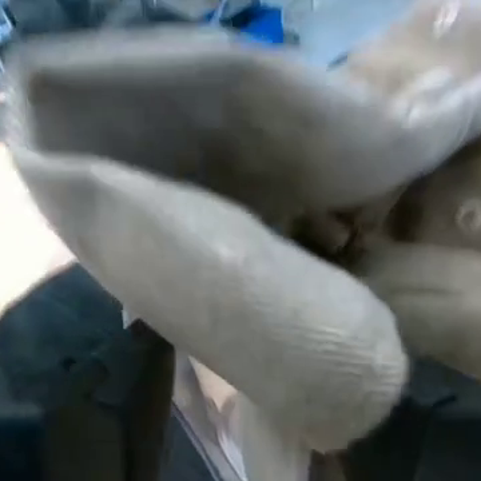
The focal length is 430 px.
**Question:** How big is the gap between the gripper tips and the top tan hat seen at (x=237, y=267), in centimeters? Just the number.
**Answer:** 4.8

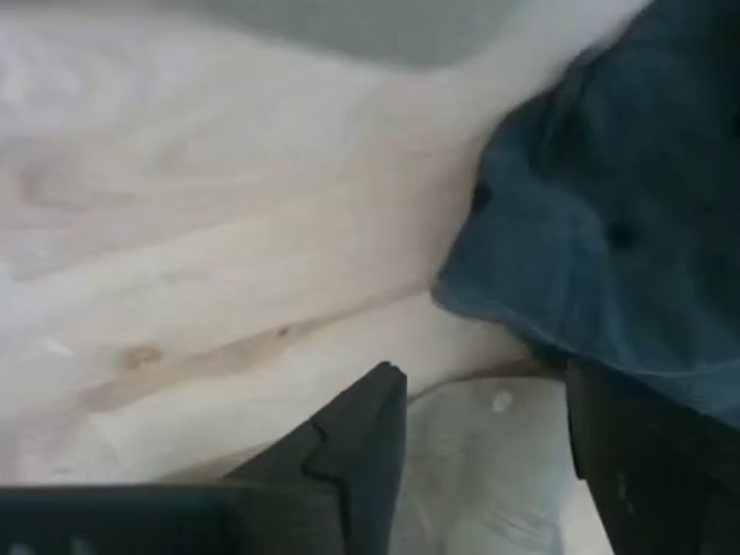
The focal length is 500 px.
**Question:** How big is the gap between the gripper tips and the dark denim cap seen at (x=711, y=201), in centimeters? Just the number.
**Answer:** 12.1

